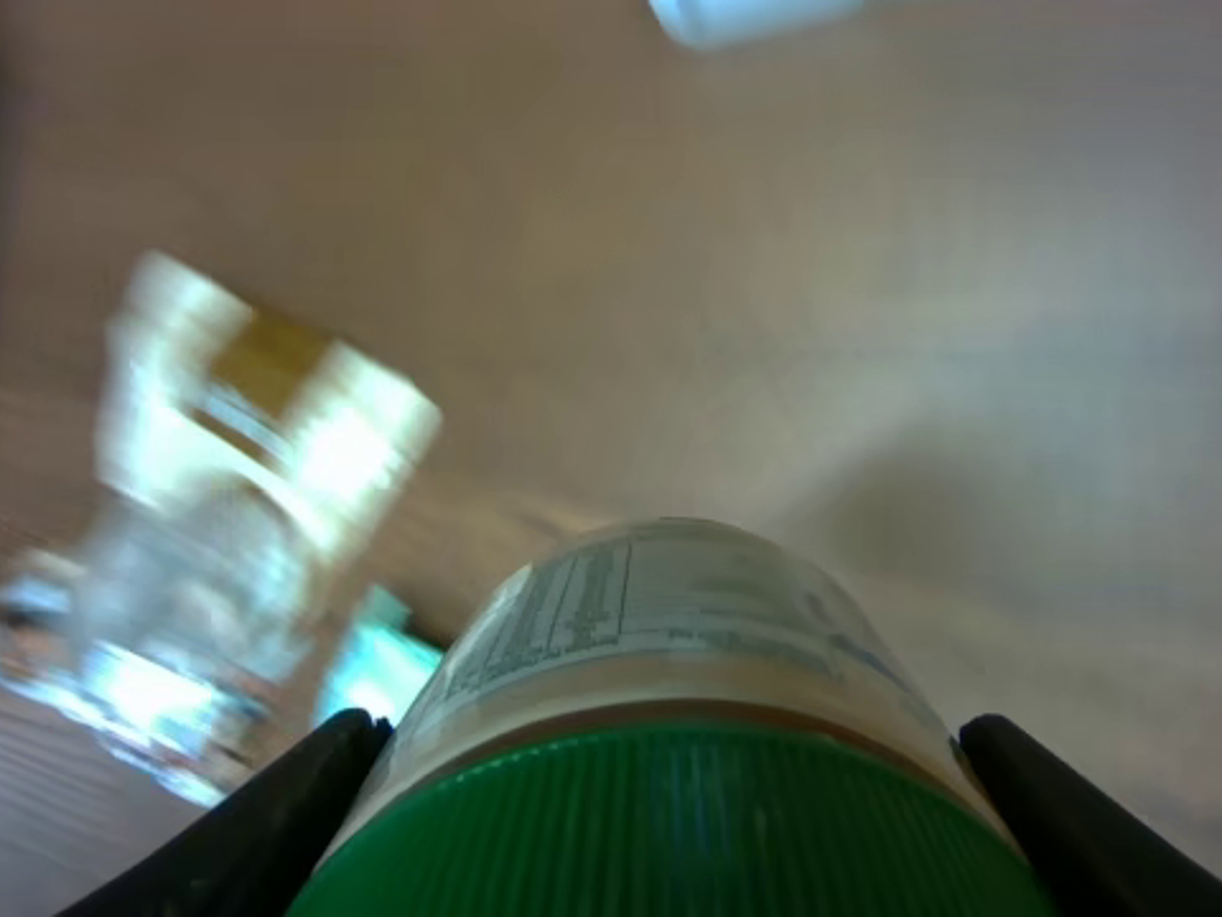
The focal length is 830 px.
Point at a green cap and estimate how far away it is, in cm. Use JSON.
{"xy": [686, 816], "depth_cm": 5.8}
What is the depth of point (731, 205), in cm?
34.5
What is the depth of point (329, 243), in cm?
40.4
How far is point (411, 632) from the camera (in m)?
0.381
